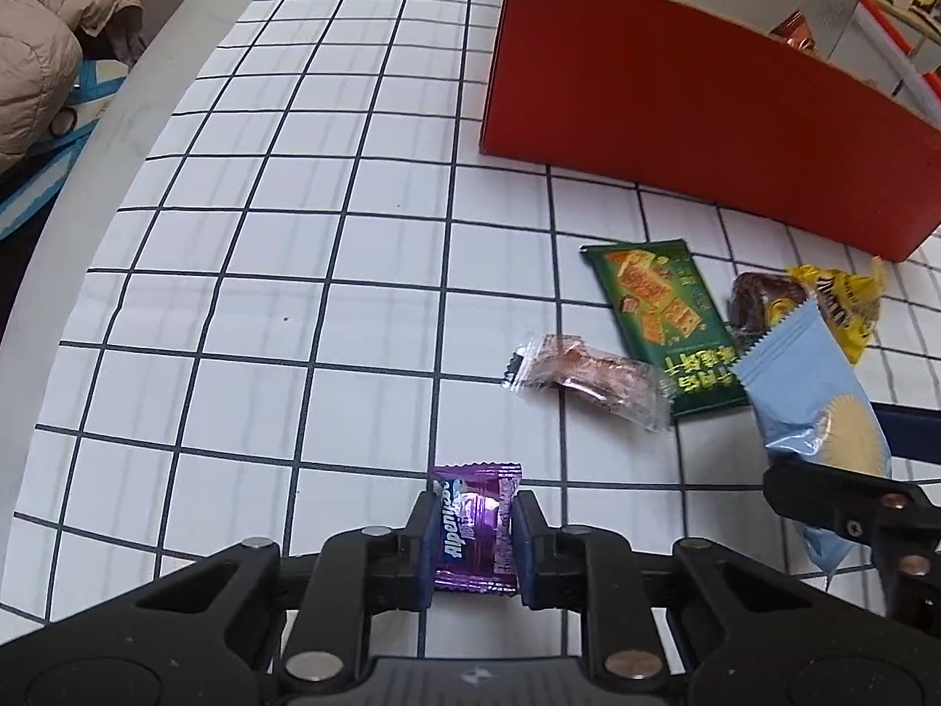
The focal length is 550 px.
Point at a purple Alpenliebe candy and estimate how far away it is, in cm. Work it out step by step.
Position in the image: (474, 562)
Edges: (476, 464), (476, 592)
Size in the image = 592 - 464 = 128 px
True size ~ 3.7 cm
Distance = focal length * true size / size in the image = 550 * 3.7 / 128 = 15.9 cm
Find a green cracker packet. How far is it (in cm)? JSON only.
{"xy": [672, 328], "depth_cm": 20.9}
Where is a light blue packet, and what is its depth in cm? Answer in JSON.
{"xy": [814, 410], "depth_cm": 14.8}
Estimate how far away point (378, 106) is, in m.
0.266
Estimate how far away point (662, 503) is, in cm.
18.9
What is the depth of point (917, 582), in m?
0.078
